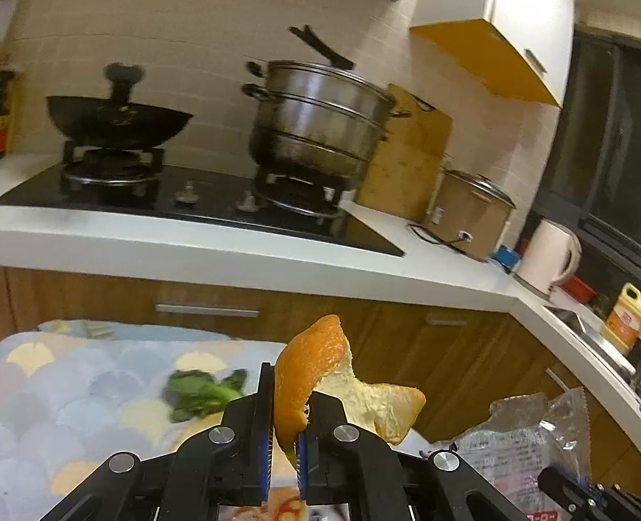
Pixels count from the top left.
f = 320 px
Depth reading at the counter near 129,247? 12.9 inches
Which one is more distant from the lens: point 291,326 or the orange peel near 312,376? Point 291,326
Distance of point 436,132 from the lens? 43.0 inches
